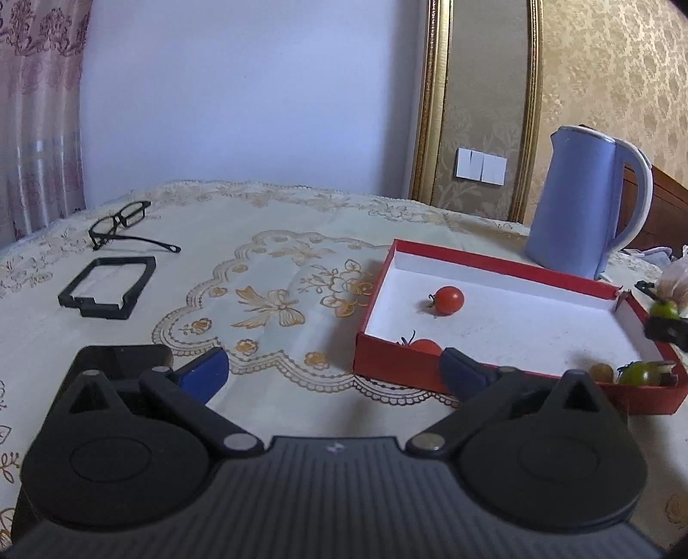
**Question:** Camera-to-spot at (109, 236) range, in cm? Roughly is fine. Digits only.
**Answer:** 34

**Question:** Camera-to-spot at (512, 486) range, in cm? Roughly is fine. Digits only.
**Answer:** 4

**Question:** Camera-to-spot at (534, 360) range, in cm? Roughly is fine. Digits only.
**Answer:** 22

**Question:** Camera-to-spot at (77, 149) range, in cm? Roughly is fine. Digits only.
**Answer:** 85

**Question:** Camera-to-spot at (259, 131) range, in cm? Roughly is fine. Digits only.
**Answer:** 90

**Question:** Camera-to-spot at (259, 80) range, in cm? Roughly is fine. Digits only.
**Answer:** 83

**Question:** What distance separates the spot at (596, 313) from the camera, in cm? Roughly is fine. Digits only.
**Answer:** 29

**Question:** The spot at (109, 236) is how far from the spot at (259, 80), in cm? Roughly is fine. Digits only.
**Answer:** 73

